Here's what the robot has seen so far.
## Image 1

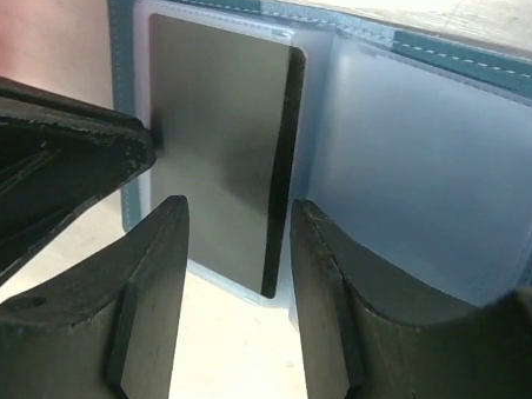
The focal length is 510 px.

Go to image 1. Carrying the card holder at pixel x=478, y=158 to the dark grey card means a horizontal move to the left in the frame.
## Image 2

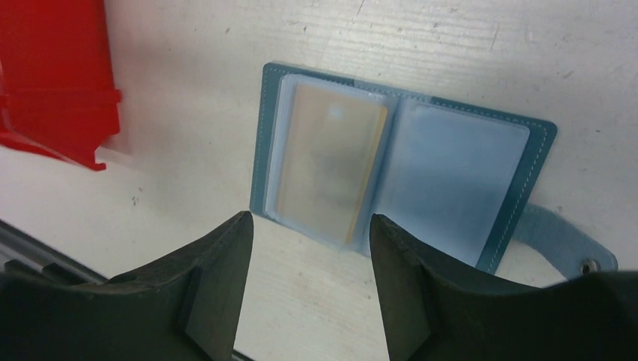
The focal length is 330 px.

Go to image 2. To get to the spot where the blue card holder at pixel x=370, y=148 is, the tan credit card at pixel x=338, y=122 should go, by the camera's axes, 1.8 centimeters right, 1.5 centimeters down and 0.1 centimeters back.
